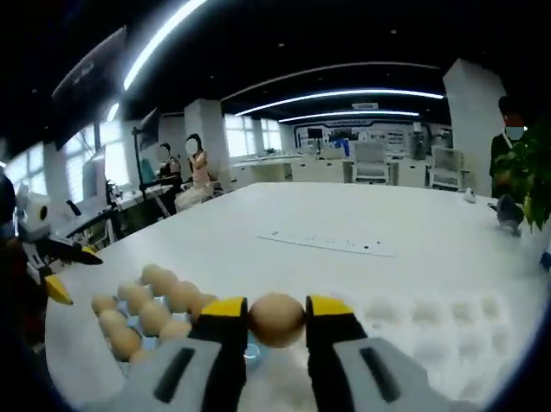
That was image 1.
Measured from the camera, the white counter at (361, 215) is 1.5 feet away.
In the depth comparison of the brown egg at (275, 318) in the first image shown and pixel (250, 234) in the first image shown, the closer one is the brown egg at (275, 318) in the first image shown.
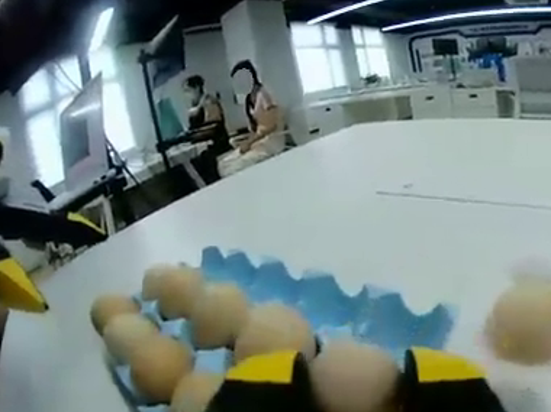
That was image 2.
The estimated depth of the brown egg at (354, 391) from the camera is 0.3 feet.
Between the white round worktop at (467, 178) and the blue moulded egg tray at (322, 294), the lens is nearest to the blue moulded egg tray.
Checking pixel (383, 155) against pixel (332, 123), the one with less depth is pixel (383, 155).
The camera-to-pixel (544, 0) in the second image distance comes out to 9.4 feet.
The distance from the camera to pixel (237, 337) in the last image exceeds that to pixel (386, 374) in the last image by 0.2 feet.
